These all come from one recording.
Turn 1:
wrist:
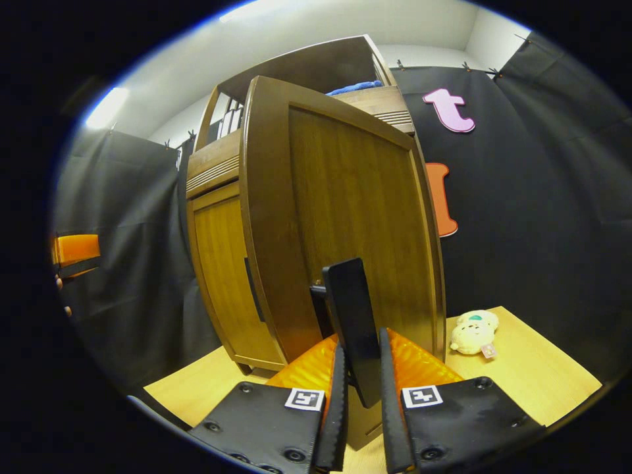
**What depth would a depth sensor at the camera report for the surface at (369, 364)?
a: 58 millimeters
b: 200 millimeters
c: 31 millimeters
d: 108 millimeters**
d: 108 millimeters

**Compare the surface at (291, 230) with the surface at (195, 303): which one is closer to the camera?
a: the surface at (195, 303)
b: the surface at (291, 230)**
b: the surface at (291, 230)

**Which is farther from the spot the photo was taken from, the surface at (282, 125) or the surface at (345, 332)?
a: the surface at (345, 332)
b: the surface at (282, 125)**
b: the surface at (282, 125)

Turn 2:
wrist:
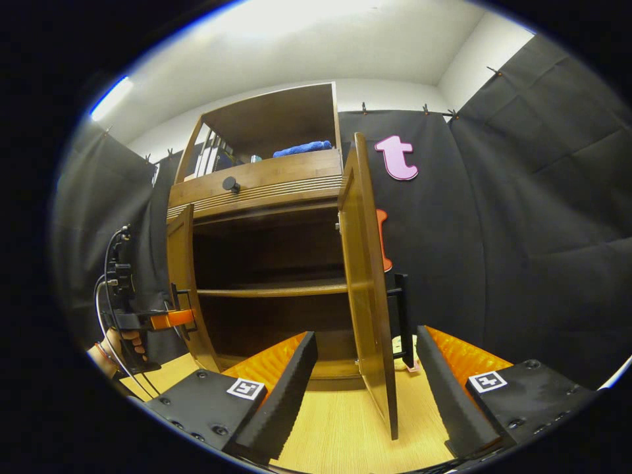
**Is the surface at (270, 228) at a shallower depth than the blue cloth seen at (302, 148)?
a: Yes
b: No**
b: No

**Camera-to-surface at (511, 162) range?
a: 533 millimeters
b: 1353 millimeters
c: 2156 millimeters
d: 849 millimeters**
a: 533 millimeters

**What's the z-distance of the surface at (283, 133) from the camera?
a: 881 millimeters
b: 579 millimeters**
a: 881 millimeters

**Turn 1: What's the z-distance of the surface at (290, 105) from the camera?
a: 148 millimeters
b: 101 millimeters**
a: 148 millimeters

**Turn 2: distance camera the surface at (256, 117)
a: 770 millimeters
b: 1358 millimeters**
a: 770 millimeters

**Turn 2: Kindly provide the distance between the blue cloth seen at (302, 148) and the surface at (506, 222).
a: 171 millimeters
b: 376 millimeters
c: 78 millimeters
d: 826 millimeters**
d: 826 millimeters

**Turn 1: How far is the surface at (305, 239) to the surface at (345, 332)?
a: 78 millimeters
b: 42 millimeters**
a: 78 millimeters

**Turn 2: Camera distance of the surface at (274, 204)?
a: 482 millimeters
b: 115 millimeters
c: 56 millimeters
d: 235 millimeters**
a: 482 millimeters

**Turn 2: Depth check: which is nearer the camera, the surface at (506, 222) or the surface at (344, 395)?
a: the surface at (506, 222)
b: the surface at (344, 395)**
b: the surface at (344, 395)

